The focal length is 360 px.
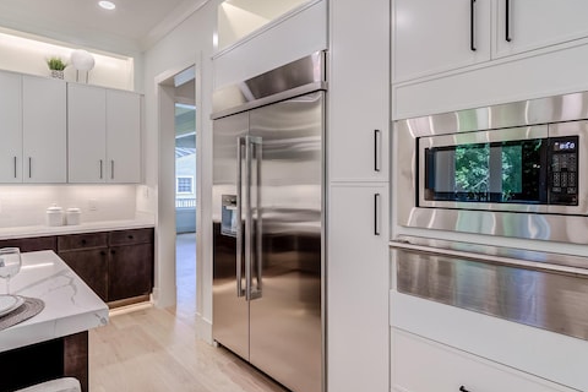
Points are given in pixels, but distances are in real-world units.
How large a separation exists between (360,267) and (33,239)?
3073mm

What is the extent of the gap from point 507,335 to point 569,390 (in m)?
0.22

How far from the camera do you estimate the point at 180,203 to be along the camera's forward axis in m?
10.6

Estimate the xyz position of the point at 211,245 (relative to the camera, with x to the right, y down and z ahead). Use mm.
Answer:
(-713, 424, 3047)

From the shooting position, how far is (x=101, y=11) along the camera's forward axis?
342cm

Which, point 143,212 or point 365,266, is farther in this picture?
point 143,212

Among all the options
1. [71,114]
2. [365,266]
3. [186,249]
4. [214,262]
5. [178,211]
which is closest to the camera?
[365,266]

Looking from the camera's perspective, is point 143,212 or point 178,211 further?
point 178,211

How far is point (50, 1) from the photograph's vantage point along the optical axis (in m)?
3.21

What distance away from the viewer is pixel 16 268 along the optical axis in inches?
53.8

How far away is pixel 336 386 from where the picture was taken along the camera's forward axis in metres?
2.03

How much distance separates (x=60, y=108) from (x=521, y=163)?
396cm

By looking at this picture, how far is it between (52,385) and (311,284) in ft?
4.82

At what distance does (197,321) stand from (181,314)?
2.03 ft

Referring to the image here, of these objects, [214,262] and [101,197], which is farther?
[101,197]

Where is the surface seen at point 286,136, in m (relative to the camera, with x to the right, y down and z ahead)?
(-0.05, -0.37, 2.26)

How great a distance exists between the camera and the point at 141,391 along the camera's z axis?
231 centimetres

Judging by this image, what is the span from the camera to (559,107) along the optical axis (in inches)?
50.0

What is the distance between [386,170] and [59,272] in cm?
172

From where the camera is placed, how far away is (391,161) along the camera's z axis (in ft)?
5.77

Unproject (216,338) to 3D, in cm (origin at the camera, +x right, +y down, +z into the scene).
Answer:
(-64, 117, 292)

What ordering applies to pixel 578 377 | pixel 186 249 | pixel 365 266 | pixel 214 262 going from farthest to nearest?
pixel 186 249
pixel 214 262
pixel 365 266
pixel 578 377

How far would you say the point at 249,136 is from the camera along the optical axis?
2.50m
